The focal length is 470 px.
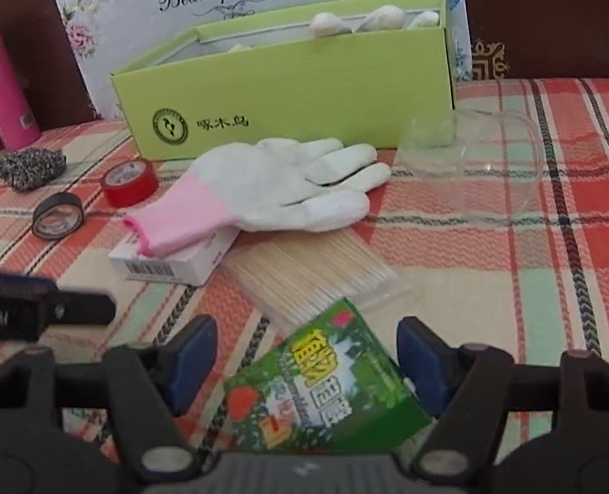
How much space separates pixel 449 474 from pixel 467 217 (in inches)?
8.87

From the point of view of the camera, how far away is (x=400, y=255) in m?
0.250

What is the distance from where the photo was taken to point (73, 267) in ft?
1.002

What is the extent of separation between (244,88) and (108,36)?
30.0 centimetres

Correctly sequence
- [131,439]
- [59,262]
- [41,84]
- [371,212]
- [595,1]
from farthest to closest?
1. [41,84]
2. [595,1]
3. [59,262]
4. [371,212]
5. [131,439]

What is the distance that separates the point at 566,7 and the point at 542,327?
343 mm

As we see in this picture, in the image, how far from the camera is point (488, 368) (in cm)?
8.5

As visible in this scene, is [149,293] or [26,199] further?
[26,199]

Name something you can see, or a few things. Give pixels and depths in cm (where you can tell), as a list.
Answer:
- toothpick pack (317,275): 23.8 cm
- clear plastic dish (469,155)
- small green printed box (323,396)

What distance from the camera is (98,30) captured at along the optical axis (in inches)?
19.99

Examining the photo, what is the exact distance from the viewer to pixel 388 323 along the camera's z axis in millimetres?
214

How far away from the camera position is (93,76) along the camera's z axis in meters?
0.554

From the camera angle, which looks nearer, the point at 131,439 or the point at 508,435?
the point at 131,439

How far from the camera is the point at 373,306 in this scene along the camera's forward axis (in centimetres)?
22.5

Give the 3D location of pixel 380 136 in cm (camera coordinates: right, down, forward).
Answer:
(5.6, -8.0, 33.4)

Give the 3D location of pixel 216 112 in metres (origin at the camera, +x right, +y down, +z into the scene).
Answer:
(-0.070, -0.106, 0.359)

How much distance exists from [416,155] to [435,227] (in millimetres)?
82

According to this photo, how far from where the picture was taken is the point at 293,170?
30.7 centimetres
